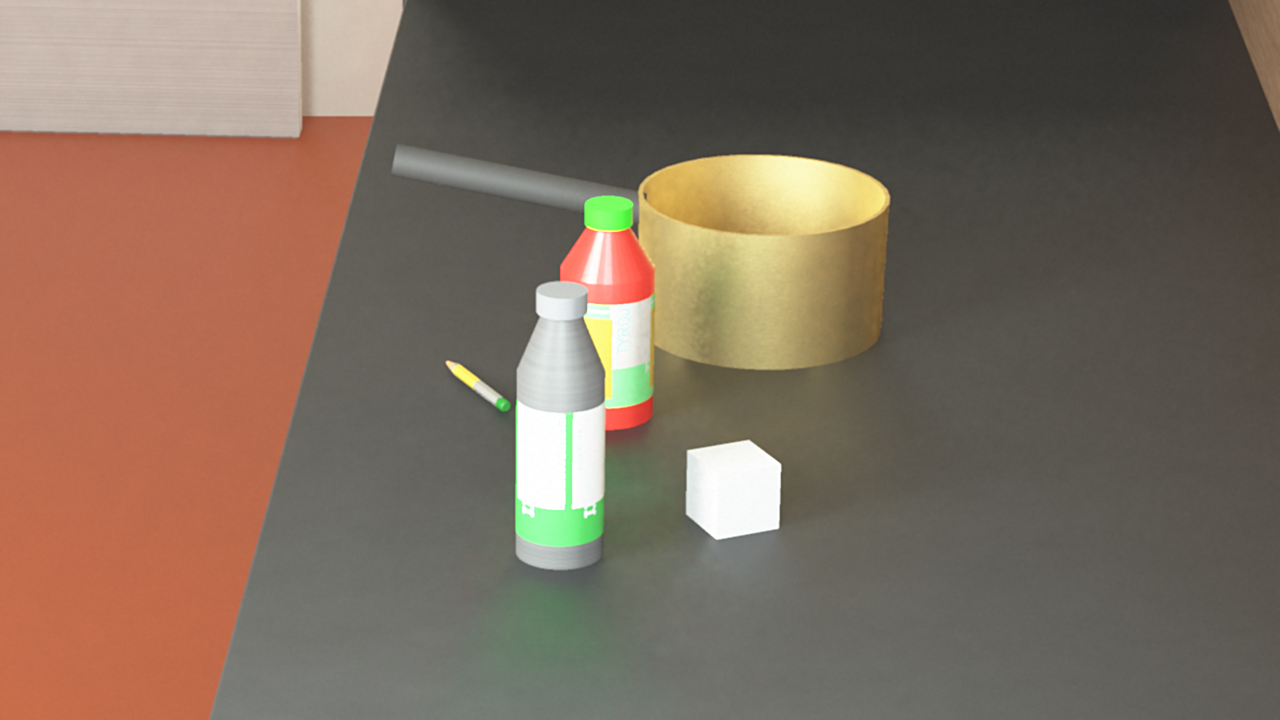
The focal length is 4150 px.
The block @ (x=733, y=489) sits two hundred forty-nine centimetres from the camera.
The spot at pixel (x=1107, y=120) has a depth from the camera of three hundred twenty-eight centimetres.
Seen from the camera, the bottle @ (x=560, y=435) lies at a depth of two hundred forty-two centimetres.
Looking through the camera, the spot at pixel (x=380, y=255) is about two hundred ninety-six centimetres away.
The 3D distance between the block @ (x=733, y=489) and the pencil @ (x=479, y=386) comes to twenty-eight centimetres.
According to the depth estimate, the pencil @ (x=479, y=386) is two hundred seventy-one centimetres from the camera.
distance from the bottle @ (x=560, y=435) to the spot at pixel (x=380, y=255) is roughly fifty-seven centimetres
